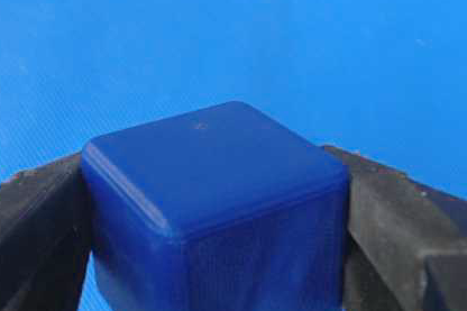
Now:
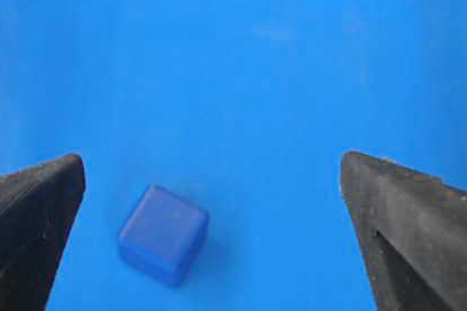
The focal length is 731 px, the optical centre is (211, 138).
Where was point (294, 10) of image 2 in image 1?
out of view
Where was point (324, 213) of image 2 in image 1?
hidden
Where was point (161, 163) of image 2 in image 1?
[138, 116]
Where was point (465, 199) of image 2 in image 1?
on the gripper
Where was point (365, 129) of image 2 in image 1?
out of view
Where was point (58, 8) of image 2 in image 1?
out of view
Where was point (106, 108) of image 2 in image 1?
out of view
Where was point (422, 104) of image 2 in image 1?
out of view
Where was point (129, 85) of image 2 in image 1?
out of view
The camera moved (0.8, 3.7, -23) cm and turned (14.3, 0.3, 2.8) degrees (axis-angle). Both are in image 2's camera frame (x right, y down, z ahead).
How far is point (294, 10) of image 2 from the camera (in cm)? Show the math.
In image 1: out of view, so can't triangulate
Estimated depth ≈ 52.0 cm
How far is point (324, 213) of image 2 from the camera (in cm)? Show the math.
In image 1: hidden, so can't triangulate
Estimated depth ≈ 45.2 cm
